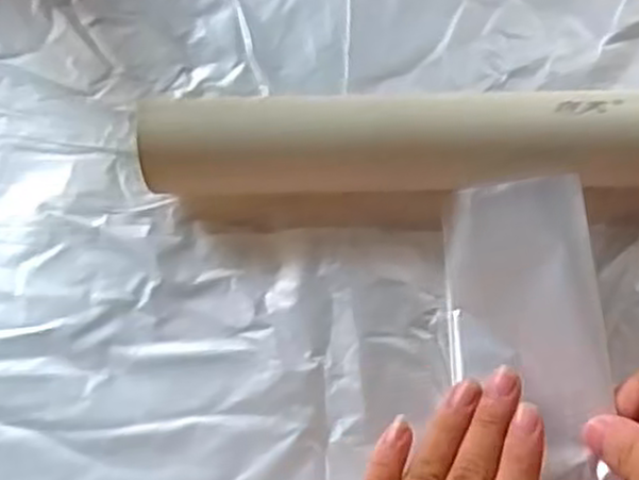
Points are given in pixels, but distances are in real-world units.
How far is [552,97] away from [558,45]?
0.195 feet

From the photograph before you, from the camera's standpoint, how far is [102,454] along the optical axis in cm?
33.4

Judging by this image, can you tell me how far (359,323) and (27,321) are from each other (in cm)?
13.8

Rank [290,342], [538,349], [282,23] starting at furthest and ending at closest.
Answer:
[282,23] > [290,342] > [538,349]

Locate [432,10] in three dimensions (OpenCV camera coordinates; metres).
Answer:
(0.053, -0.106, 0.370)

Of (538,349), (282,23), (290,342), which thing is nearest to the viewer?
(538,349)

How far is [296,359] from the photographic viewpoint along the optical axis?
1.090 feet

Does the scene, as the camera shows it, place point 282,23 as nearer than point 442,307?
No

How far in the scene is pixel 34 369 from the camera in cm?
34.8

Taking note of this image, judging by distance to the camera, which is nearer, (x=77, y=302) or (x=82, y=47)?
(x=77, y=302)

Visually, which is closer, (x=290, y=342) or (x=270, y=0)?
(x=290, y=342)

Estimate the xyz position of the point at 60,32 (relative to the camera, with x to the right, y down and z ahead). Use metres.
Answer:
(-0.118, -0.096, 0.393)

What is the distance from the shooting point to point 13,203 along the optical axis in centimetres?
37.1

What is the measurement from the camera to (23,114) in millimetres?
383

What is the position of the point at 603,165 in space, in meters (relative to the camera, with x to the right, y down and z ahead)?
(0.114, -0.030, 0.312)

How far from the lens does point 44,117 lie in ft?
1.255

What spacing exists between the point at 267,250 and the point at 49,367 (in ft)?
0.330

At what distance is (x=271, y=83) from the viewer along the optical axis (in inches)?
14.45

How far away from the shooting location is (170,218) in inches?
14.11

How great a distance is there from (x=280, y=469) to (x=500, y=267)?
0.119 m

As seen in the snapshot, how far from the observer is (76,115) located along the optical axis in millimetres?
381

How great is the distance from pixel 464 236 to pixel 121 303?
14.6 cm

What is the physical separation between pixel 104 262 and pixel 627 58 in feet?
0.811
